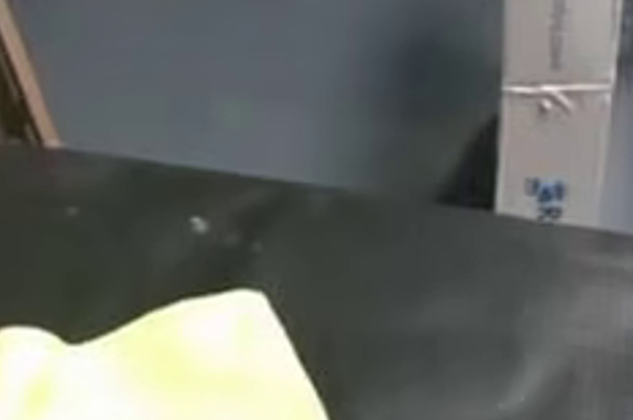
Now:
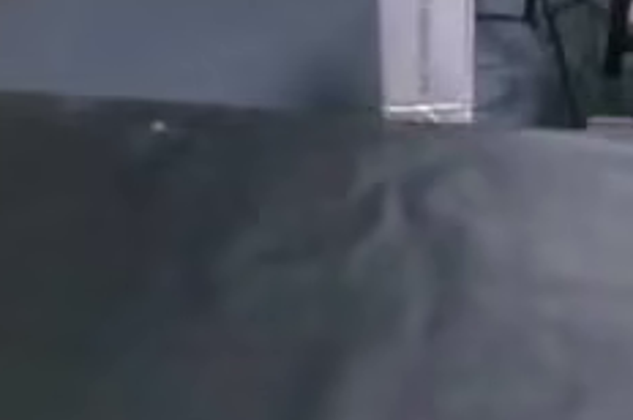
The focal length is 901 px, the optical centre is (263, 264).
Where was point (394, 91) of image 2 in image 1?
[517, 66]
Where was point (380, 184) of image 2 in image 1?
[566, 384]
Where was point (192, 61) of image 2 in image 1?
[277, 4]
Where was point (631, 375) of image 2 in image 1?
out of view
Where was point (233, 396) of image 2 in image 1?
out of view
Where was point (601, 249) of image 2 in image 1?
out of view
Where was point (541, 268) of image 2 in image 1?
out of view
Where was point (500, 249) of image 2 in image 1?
out of view
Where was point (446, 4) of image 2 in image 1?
out of view
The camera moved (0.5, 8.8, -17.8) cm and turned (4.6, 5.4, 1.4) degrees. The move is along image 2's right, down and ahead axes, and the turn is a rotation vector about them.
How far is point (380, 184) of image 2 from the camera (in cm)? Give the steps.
In image 1: (566, 384)
Lens distortion: small
With the camera's turn undone = (566, 384) rotated by (-4.6, -5.4, -1.4) degrees = (481, 448)
Shift in y = 448 − 184 = 264 px
Pixels from centre = 448 − 264 = 184 px
Depth = (focal length × move down − pixels from centre × move ahead) / shift = (901 × 8.8 − 184 × (-17.8)) / 264 = (7928.8 − (-3275.2)) / 264 = 11204 / 264 = 42.4 cm
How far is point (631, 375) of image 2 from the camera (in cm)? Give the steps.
In image 1: out of view, so can't triangulate
Estimated depth ≈ 31.4 cm
